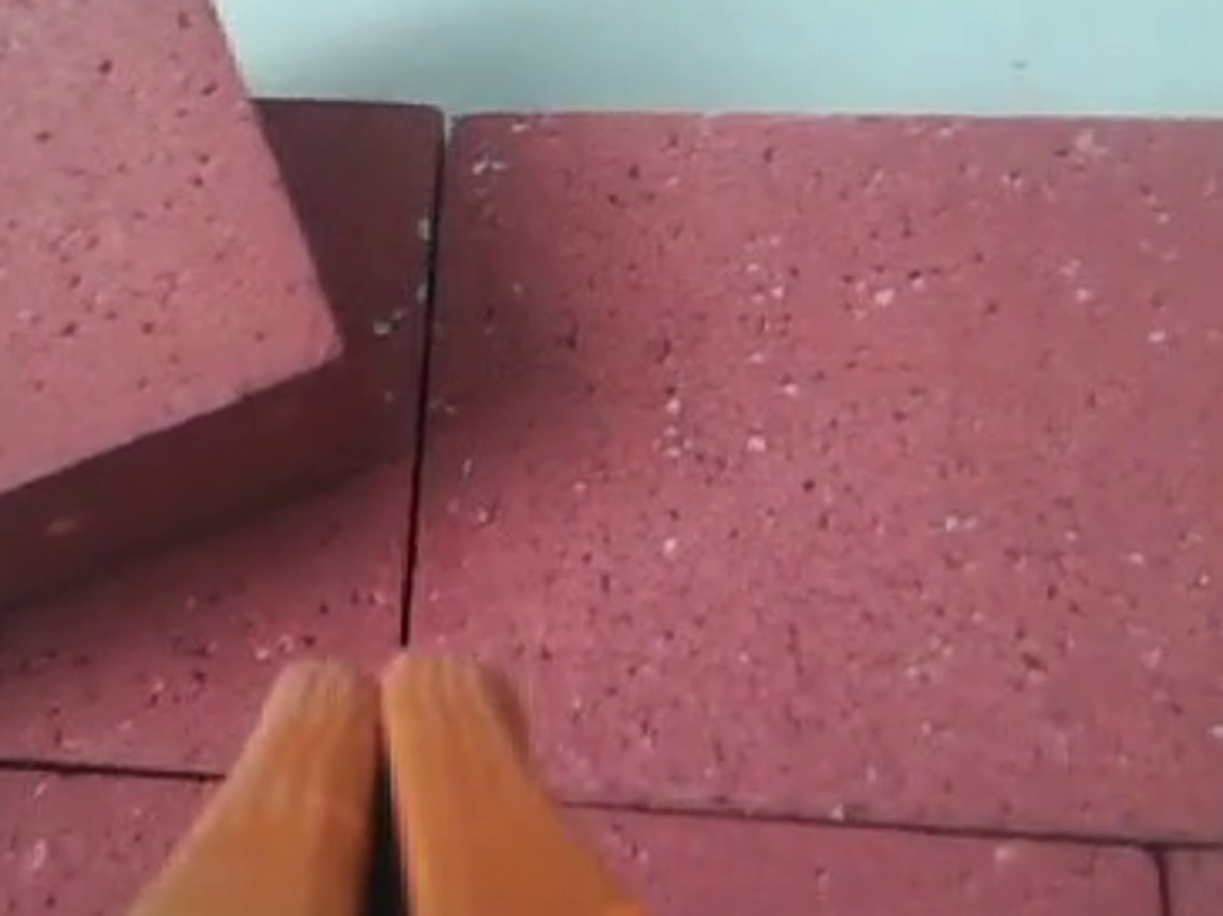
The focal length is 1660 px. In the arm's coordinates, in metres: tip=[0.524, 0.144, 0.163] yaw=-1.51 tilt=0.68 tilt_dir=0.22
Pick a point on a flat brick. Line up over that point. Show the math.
Flat brick: pixel (166, 614)
Spot straight below the gripper: (482, 836)
Gap right in the picture ≈ -0.051 m
Gap up in the picture ≈ 0.033 m
Picture right, in the arm's axes = (cos(yaw), sin(yaw)) = (cos(-1.51), sin(-1.51)) = (0.061, -0.998)
Picture up, in the arm's axes = (-sin(yaw), cos(yaw)) = (0.998, 0.061)
Move = gap right × picture right + gap up × picture up = -0.051 × (0.061, -0.998) + 0.033 × (0.998, 0.061) = (0.030, 0.053) m
Goal = tip + move = (0.524, 0.144) + (0.030, 0.053) = (0.554, 0.197) m
Length of the move = √(0.030² + 0.053²) = 0.061 m
Lined up before moving (within 0.02 m)? 0.061 ≥ 0.02, so no
